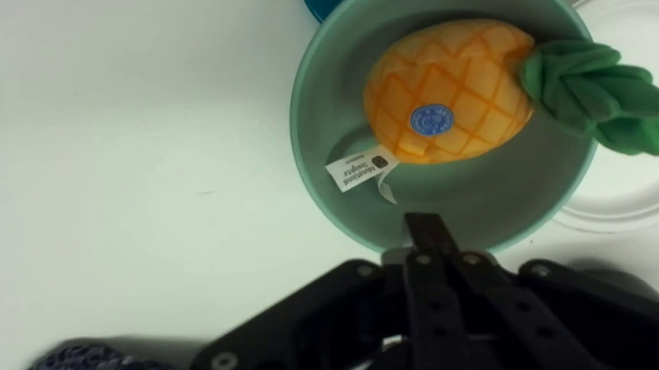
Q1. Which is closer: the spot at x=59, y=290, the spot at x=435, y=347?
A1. Looks like the spot at x=435, y=347.

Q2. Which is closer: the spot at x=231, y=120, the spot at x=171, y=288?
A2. Looks like the spot at x=231, y=120.

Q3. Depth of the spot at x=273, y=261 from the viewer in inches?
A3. Close to 14.0 inches.

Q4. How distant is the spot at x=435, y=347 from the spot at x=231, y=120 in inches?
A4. Around 10.5 inches.

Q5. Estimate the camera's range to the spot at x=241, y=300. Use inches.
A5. 14.6 inches from the camera.

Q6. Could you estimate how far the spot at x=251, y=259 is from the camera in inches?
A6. The camera is 14.0 inches from the spot at x=251, y=259.

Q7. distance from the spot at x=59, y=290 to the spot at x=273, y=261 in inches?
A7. My estimate is 7.5 inches.

